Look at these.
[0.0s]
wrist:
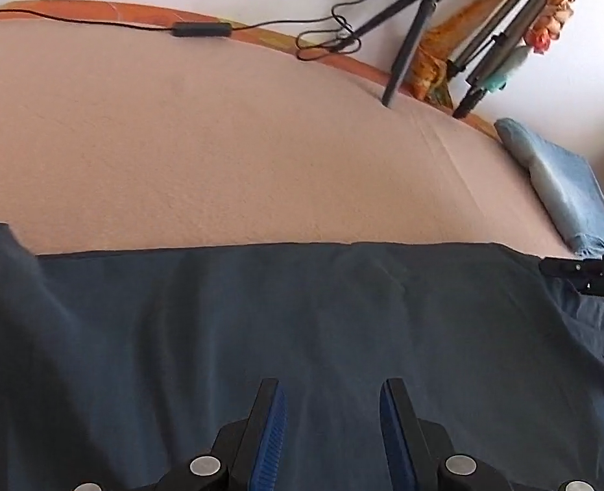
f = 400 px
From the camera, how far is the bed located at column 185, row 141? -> Close to 28.6 cm.
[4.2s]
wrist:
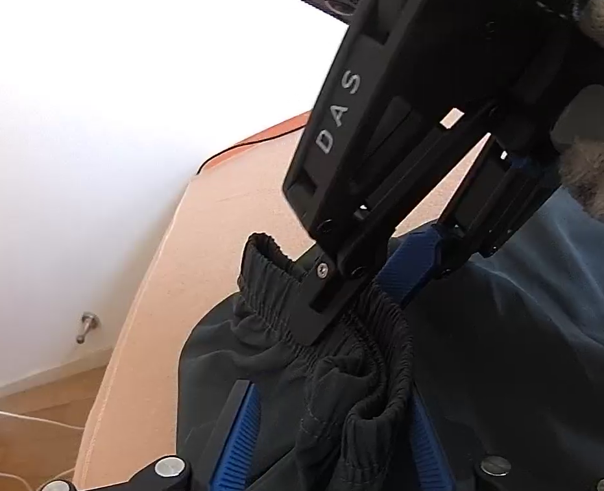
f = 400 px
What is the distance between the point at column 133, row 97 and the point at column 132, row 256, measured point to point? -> That's roughly 31.3 cm.
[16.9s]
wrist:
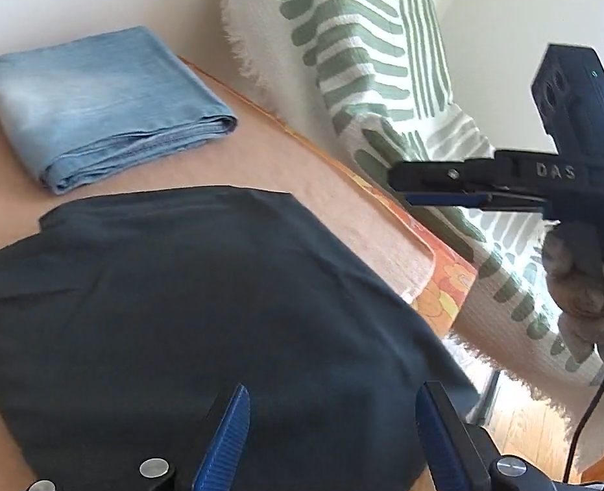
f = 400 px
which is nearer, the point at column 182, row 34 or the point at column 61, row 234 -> Looks like the point at column 61, row 234.
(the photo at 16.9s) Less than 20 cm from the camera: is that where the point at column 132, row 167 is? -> No.
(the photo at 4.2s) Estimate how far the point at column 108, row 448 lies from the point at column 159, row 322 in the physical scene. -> Straight line: 10.6 cm.
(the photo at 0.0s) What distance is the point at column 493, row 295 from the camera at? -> The depth is 29.5 cm.
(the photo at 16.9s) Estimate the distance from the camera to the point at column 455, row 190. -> About 19.7 cm from the camera.
